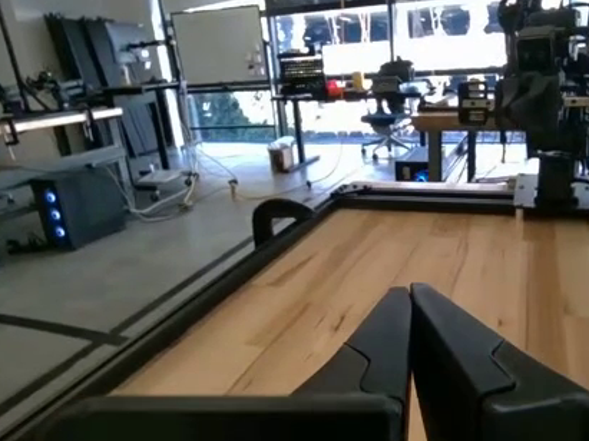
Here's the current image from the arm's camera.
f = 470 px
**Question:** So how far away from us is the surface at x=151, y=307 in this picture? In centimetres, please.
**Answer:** 254.6 cm

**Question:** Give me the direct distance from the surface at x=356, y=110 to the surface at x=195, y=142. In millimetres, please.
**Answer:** 1749 mm

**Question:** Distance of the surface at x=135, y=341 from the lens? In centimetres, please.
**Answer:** 45.8 cm

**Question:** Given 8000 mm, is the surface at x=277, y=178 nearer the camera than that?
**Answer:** yes

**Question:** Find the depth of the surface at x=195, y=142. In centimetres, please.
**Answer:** 517.8 cm

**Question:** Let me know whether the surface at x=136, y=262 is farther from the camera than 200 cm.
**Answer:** yes

